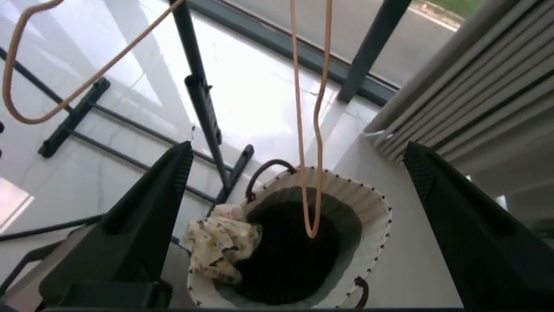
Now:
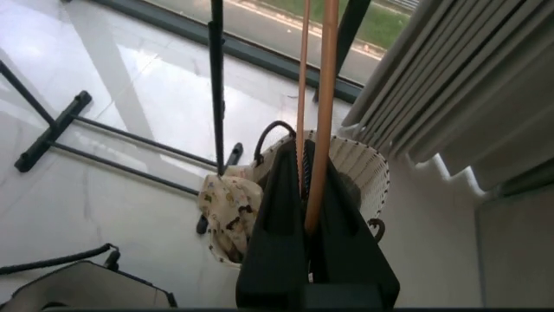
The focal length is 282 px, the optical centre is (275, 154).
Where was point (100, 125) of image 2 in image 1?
[117, 115]
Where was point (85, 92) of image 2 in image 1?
[104, 78]
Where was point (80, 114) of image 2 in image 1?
[98, 102]
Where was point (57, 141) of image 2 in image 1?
[76, 130]
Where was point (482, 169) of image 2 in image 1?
[515, 202]
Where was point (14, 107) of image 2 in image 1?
[39, 91]
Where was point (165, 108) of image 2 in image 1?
[179, 101]
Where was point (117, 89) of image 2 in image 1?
[133, 77]
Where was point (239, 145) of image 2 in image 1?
[250, 147]
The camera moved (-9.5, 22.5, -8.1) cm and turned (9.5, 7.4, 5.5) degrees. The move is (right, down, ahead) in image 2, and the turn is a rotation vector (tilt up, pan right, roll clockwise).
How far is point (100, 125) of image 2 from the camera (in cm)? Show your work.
Match in image 1: (117, 115)
Lens distortion: small
Without the rotation = (117, 115) rotated by (-9.5, -7.4, -5.5) degrees = (65, 179)
Shift in y = 179 - 125 = 54 px
Pixels from centre = 179 - 154 = 25 px
Depth = (focal length × move down - pixels from centre × move ahead) / shift = (282 × 22.5 - 25 × (-8.1)) / 54 = (6345 - (-202.5)) / 54 = 6547.5 / 54 = 121.2 cm
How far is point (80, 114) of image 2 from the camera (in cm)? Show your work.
Match in image 1: (98, 102)
Lens distortion: small
Without the rotation = (98, 102) rotated by (-9.5, -7.4, -5.5) degrees = (43, 167)
Shift in y = 167 - 114 = 53 px
Pixels from centre = 167 - 154 = 13 px
Depth = (focal length × move down - pixels from centre × move ahead) / shift = (282 × 22.5 - 13 × (-8.1)) / 53 = (6345 - (-105.3)) / 53 = 6450.3 / 53 = 121.7 cm
